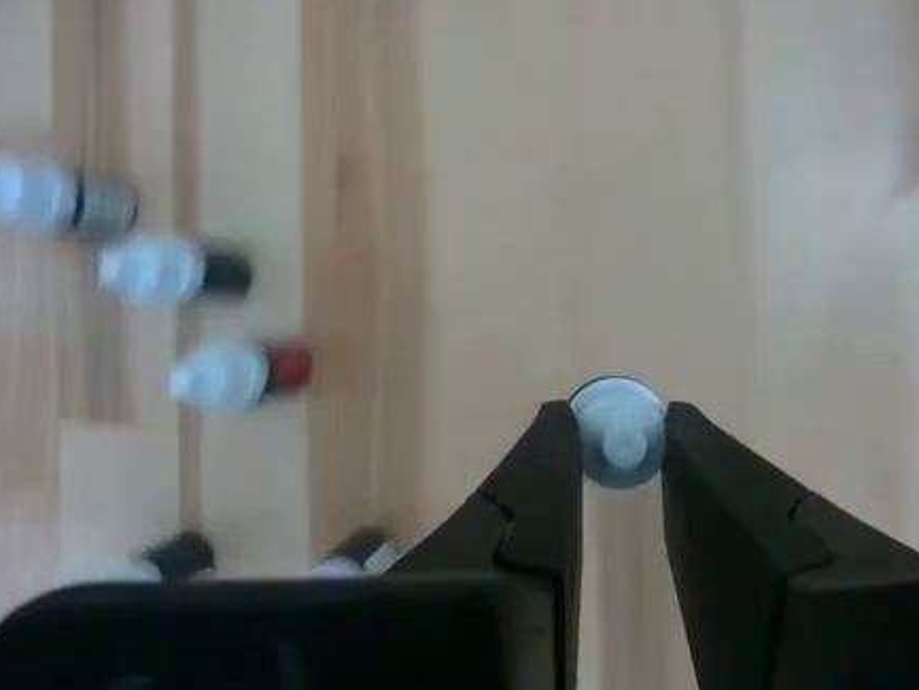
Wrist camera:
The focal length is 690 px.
- sensor-to-white-capped bottle seen at (232, 374) distance: 17.7 centimeters
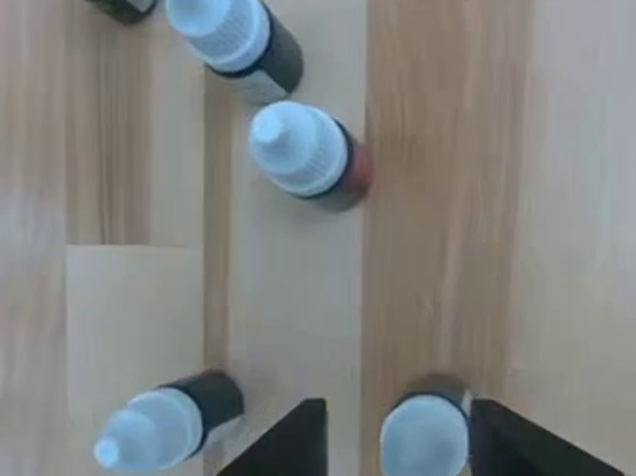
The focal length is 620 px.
- sensor-to-white cap seen at (424, 429) distance: 11.8 centimeters
